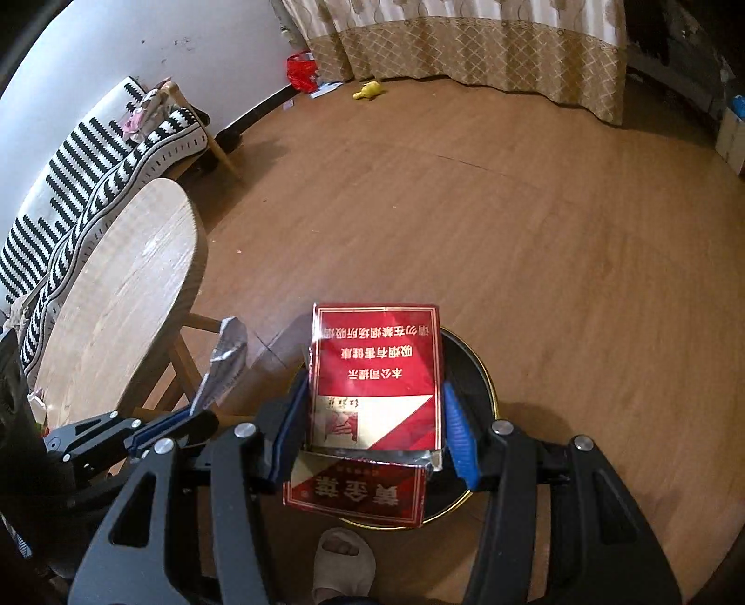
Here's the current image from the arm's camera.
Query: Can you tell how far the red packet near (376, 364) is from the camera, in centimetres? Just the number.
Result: 10.8
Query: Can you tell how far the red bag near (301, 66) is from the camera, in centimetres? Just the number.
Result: 149.1
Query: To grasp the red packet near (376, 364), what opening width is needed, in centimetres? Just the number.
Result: 5.0
